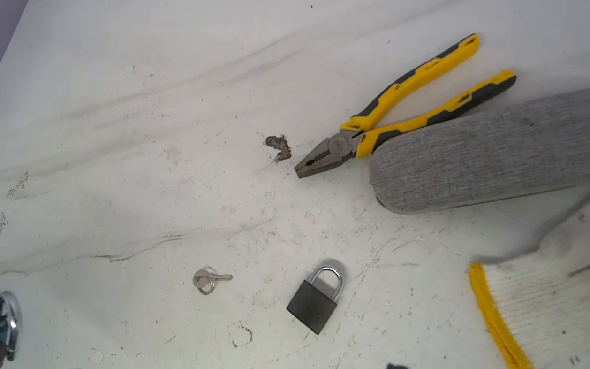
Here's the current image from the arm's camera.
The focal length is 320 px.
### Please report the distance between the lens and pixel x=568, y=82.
Approximately 28.6 centimeters.

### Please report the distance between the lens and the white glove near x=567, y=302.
Approximately 23.8 centimeters.

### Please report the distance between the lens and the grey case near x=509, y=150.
Approximately 24.5 centimeters.

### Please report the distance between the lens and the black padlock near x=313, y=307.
Approximately 26.0 centimeters.

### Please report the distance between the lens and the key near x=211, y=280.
Approximately 28.7 centimeters.

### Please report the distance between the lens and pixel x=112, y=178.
Approximately 34.7 centimeters.

